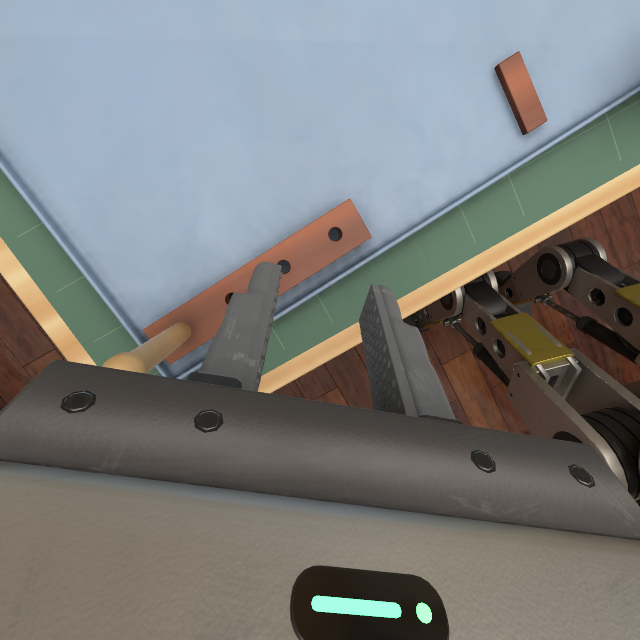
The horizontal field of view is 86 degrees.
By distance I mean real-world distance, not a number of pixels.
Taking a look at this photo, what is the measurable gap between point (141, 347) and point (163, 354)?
0.057ft

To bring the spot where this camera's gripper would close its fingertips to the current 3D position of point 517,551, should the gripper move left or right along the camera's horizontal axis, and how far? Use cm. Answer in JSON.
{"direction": "right", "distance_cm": 2.8}

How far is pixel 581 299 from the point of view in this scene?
70.6 cm

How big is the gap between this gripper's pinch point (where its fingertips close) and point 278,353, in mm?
176

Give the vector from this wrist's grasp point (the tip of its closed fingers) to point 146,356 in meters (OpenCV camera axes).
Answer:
(-0.101, 0.033, 0.046)

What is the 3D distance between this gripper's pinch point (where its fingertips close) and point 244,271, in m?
0.144

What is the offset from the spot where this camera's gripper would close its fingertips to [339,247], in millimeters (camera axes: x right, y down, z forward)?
(15, -48, 130)

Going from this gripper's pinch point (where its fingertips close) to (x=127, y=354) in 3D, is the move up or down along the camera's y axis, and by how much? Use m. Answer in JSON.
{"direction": "down", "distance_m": 0.030}

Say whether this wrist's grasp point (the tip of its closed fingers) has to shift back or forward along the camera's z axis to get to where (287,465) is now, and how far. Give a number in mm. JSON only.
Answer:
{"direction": "back", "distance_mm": 98}

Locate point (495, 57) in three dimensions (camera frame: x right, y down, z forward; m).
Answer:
(0.145, -0.217, 0.283)

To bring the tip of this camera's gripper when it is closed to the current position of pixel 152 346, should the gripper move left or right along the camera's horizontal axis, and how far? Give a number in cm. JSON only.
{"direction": "left", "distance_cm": 10.5}

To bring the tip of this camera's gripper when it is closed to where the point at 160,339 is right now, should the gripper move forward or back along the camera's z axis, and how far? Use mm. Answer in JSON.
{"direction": "forward", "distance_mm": 76}

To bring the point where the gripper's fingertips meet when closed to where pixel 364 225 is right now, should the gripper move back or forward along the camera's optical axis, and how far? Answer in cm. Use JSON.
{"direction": "forward", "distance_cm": 12.8}

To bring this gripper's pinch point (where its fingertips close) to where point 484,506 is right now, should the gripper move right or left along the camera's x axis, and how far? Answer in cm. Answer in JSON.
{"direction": "right", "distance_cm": 2.6}

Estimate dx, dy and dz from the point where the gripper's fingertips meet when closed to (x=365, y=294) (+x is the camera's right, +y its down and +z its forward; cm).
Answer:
(4.1, -1.2, 16.3)

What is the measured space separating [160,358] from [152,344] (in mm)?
10

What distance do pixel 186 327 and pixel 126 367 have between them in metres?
0.102

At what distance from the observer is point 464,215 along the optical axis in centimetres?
31.0

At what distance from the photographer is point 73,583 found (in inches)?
1.44

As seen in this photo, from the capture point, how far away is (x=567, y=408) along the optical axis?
457 mm
